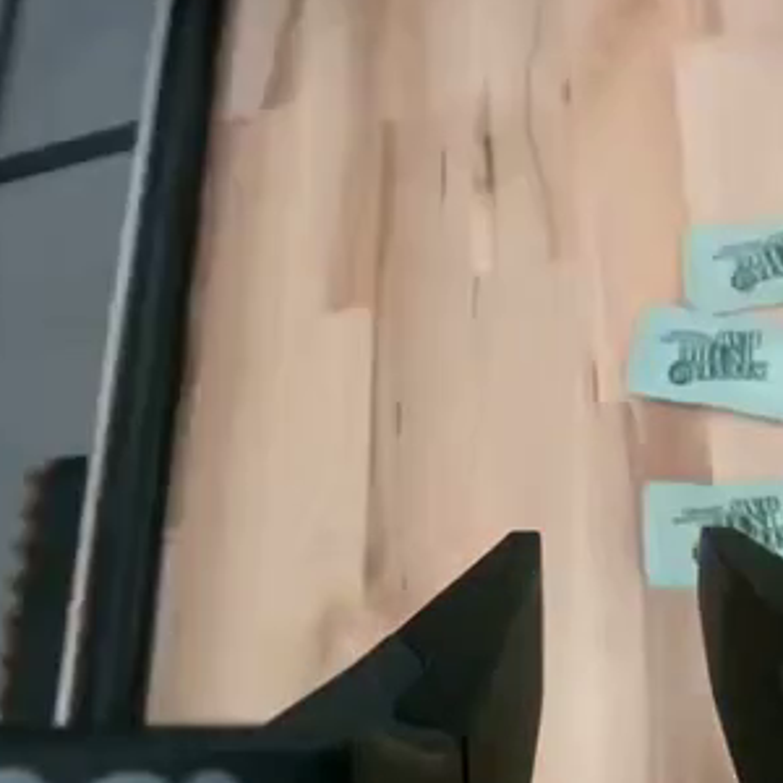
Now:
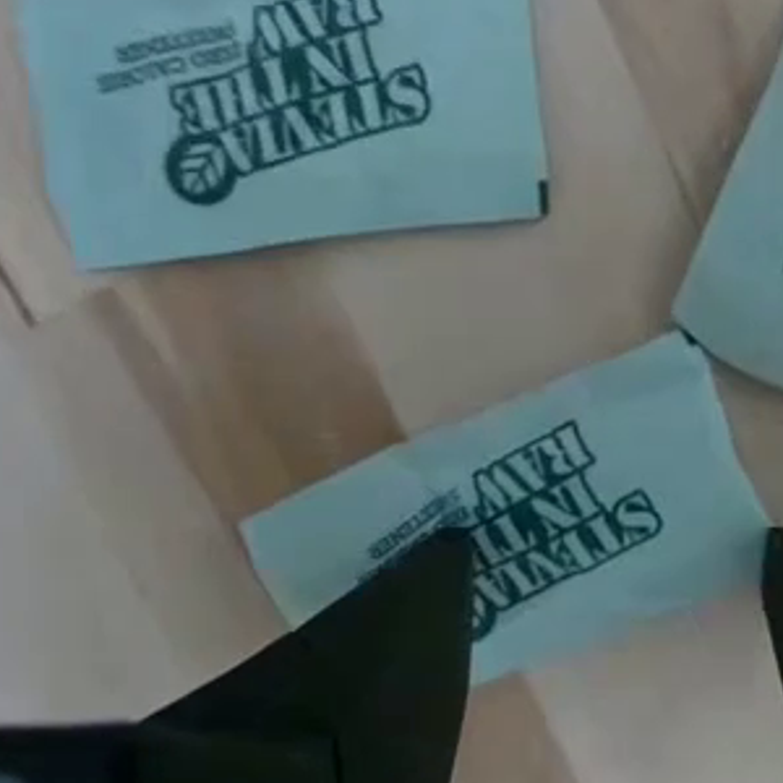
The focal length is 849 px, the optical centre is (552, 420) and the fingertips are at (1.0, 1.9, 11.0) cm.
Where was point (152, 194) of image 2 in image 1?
[661, 376]
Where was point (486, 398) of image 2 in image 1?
[747, 478]
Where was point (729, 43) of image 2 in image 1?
out of view
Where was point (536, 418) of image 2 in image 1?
[763, 491]
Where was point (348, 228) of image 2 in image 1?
[724, 406]
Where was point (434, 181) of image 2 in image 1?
[758, 400]
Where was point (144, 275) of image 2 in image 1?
[645, 401]
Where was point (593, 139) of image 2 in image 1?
out of view
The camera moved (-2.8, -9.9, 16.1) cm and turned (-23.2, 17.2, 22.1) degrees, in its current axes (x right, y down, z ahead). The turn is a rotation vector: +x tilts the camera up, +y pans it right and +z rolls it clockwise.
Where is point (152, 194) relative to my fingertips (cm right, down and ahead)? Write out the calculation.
Match in image 1: (661, 376)
Lens distortion: small
Without the rotation = (661, 376) rotated by (23.2, -17.2, -22.1) degrees = (303, 15)
Parallax in y = 15 - 194 = -179 px
Pixels from centre = 15 - 420 = -405 px
Depth = (focal length × move down - pixels from centre × move ahead) / parallax = (849 × (-9.9) - (-405) × 16.1) / (-179) = (-8405.1 - (-6520.5)) / (-179) = -1884.6 / (-179) = 10.5 cm
Right of the camera = (x - centre x) × depth / focal length = (152 - 552) × 10.5 / 849 = -4.9 cm
Down from the camera = (y - centre y) × depth / focal length = (194 - 420) × 10.5 / 849 = -2.8 cm
From the fingertips = (right, down, depth) - fingertips = (-4.9, -2.8, 10.5) - (1.0, 1.9, 11.0) = (-5.9, -4.7, -0.5) cm
Between the fingers? no
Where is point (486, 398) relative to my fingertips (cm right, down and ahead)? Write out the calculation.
Match in image 1: (747, 478)
Lens distortion: small
Without the rotation = (747, 478) rotated by (23.2, -17.2, -22.1) degrees = (434, 99)
Parallax in y = 99 - 398 = -299 px
Pixels from centre = 99 - 420 = -321 px
Depth = (focal length × move down - pixels from centre × move ahead) / parallax = (849 × (-9.9) - (-321) × 16.1) / (-299) = (-8405.1 - (-5168.1)) / (-299) = -3237 / (-299) = 10.8 cm
Right of the camera = (x - centre x) × depth / focal length = (486 - 552) × 10.8 / 849 = -0.8 cm
Down from the camera = (y - centre y) × depth / focal length = (398 - 420) × 10.8 / 849 = -0.3 cm
From the fingertips = (right, down, depth) - fingertips = (-0.8, -0.3, 10.8) - (1.0, 1.9, 11.0) = (-1.8, -2.2, -0.2) cm
Between the fingers? no
